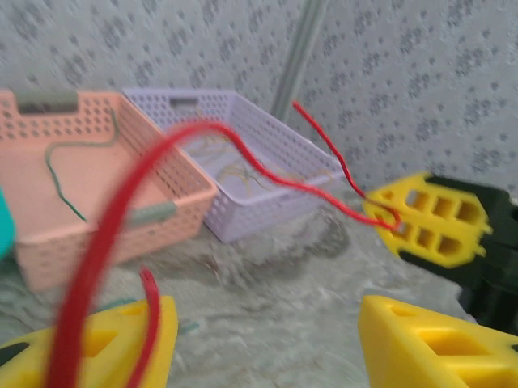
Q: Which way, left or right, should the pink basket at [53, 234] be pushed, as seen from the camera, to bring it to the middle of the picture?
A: Right
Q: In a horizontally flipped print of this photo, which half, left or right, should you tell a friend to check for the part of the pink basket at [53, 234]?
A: Right
